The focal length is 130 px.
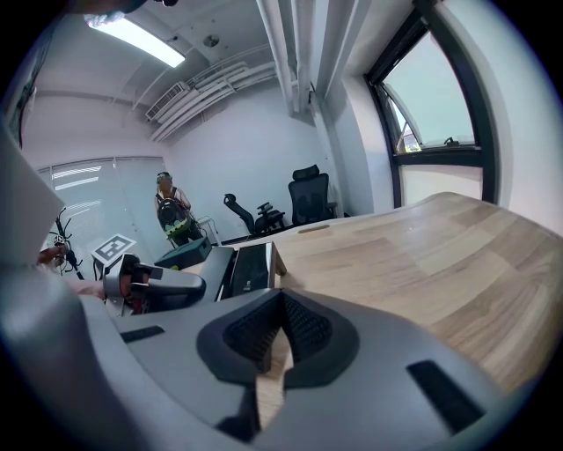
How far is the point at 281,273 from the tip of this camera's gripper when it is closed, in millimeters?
179

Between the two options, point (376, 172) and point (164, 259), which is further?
point (376, 172)

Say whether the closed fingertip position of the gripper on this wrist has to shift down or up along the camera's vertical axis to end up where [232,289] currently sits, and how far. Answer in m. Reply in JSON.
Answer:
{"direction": "down", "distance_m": 0.046}

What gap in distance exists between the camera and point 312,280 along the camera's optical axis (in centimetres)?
24.0

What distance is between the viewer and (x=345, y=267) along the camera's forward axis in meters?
0.24

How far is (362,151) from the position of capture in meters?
1.02

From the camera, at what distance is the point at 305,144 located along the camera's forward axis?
193.3 cm

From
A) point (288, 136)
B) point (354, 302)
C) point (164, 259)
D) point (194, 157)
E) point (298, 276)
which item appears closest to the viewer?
point (354, 302)

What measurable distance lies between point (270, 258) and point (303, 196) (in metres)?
1.39

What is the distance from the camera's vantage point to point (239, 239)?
8.613 feet

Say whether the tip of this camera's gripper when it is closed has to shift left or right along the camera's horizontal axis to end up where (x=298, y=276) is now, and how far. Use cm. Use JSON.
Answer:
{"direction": "right", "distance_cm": 4.4}

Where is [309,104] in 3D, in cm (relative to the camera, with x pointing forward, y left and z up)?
(145.8, -39.0, 165.5)

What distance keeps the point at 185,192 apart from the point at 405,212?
10.926 feet

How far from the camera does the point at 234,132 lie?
1.99m

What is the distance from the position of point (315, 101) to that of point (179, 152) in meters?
2.71

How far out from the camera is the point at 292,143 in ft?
6.40

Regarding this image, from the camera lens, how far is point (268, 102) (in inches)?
69.36

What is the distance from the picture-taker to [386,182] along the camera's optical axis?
102.8 centimetres

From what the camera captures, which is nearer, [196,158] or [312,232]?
[312,232]

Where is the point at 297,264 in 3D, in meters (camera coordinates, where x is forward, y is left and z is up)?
(0.303, -0.039, -0.096)

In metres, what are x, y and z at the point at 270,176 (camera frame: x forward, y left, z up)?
(2.173, 0.179, 0.798)

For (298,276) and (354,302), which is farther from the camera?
(298,276)

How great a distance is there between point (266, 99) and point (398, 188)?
2.33 m

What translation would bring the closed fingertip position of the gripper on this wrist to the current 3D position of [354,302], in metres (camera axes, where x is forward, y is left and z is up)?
(0.059, -0.116, -0.063)

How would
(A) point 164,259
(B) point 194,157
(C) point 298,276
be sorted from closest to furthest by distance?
1. (C) point 298,276
2. (A) point 164,259
3. (B) point 194,157

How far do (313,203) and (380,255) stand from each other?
1.25 meters

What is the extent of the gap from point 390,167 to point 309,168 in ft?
2.91
